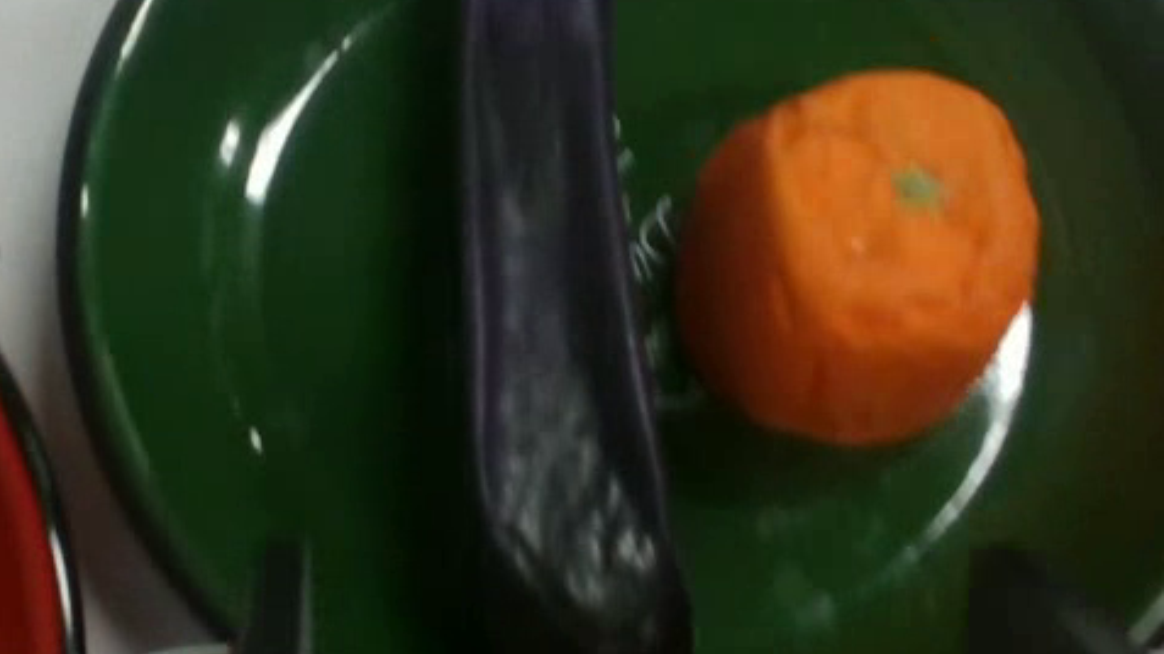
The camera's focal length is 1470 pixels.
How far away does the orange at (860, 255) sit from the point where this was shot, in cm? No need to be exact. Around 25 centimeters.
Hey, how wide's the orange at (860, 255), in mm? Just about 63 millimeters.
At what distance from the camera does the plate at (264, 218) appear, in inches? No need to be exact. Roughly 12 inches from the viewpoint.
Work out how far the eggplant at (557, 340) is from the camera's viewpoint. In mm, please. Depth: 256 millimeters.
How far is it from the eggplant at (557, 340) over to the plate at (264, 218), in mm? Approximately 75 millimeters.
